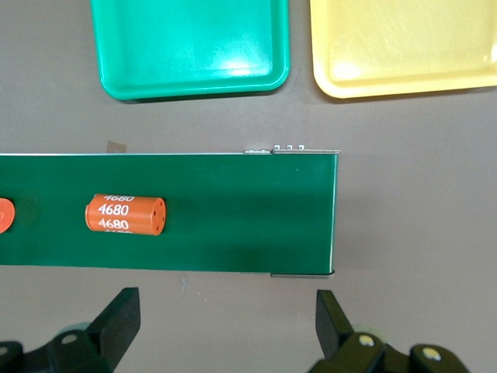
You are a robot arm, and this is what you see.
The left/right displacement of the yellow tray at (377, 47) relative to the tool tip is 18 cm to the right.
The yellow tray at (377, 47) lies ahead of the gripper tips, along the gripper axis, by 25 cm.
In gripper coordinates, the offset from the fingertips to the green tray at (245, 213) is 1 cm to the right, 0 cm up and 21 cm forward.
